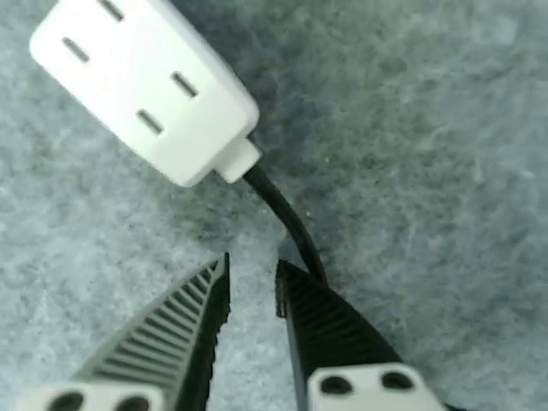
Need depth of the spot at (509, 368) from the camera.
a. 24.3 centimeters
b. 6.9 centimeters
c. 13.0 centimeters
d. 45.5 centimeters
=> c.
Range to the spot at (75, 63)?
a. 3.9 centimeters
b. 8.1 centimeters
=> b.
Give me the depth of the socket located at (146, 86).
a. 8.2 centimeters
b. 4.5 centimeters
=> a.
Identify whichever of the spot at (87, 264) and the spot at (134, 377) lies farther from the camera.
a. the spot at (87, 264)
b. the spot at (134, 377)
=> a.
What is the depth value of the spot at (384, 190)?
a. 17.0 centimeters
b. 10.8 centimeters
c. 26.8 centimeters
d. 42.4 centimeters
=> b.
